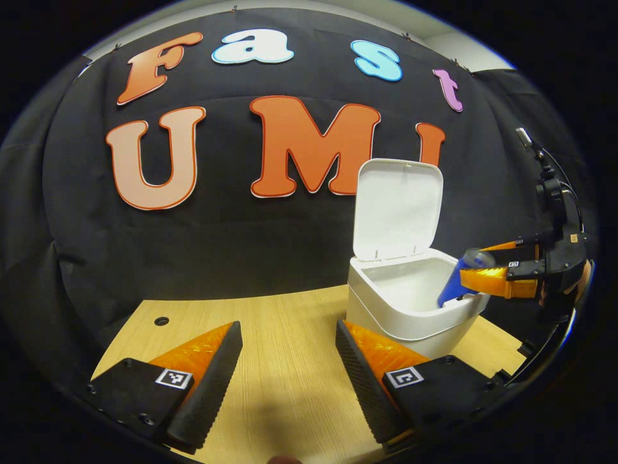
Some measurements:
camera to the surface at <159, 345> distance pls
369 mm
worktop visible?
yep
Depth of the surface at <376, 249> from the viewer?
362 mm
